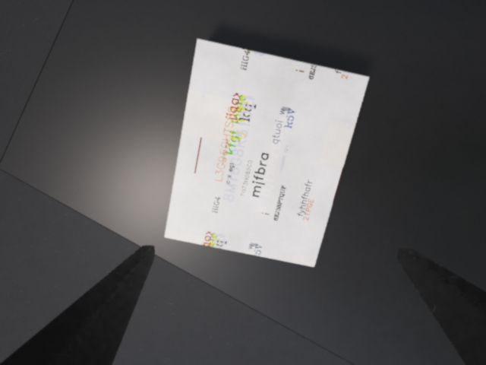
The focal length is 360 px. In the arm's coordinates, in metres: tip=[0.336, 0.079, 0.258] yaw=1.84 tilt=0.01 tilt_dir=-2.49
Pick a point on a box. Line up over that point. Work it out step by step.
Box: at (261, 152)
Spot straight below the gripper: (256, 142)
Gap right in the image ≈ 0.005 m
Gap up in the image ≈ -0.009 m
Image right, in the arm's axes = (cos(yaw), sin(yaw)) = (cos(1.84), sin(1.84)) = (-0.266, 0.964)
Image up, in the arm's axes = (-sin(yaw), cos(yaw)) = (-0.964, -0.266)
Move = gap right · image right + gap up · image up = 0.005 · (-0.266, 0.964) + (-0.009) · (-0.964, -0.266) = (0.007, 0.007) m
Target = tip + move = (0.336, 0.079) + (0.007, 0.007) = (0.343, 0.086) m
Distance to move = √(0.007² + 0.007²) = 0.010 m
Already lined up (within 0.02 m)? 0.010 < 0.02, so yes
